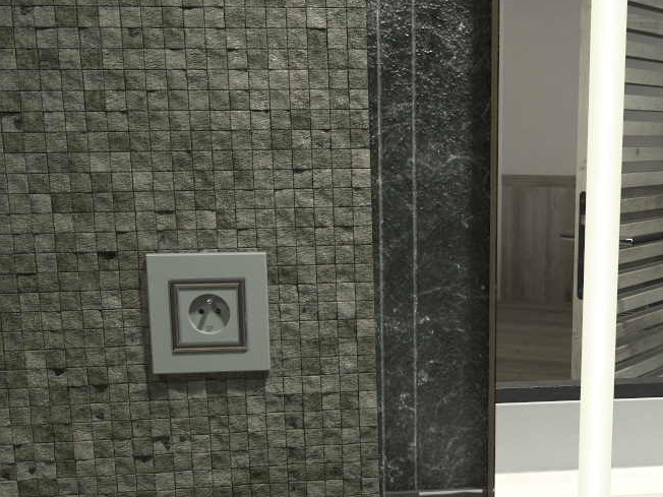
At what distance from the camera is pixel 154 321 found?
3.16 feet

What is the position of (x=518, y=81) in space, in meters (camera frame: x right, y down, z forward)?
(0.19, -0.17, 0.90)

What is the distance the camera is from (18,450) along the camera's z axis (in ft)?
3.26

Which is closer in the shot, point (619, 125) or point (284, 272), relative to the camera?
point (619, 125)

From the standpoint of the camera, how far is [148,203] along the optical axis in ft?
3.15

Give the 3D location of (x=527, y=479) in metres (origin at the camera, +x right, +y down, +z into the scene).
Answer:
(0.22, 0.26, 0.95)

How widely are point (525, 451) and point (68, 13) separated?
652 mm

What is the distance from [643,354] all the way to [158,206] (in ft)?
1.78

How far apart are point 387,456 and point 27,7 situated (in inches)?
23.5

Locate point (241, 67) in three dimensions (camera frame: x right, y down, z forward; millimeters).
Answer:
(-89, -185, 943)

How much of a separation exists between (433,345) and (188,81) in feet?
1.24

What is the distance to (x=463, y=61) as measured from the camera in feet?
3.10

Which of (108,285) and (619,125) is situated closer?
(619,125)

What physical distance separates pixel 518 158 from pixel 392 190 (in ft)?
0.46

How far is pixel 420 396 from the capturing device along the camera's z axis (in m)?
0.99

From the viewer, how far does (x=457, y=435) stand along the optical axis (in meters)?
0.99

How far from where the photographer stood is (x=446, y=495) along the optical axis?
1.00 m

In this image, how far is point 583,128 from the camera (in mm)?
907

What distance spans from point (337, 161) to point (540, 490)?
425 millimetres

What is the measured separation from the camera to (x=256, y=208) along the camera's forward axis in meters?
0.96
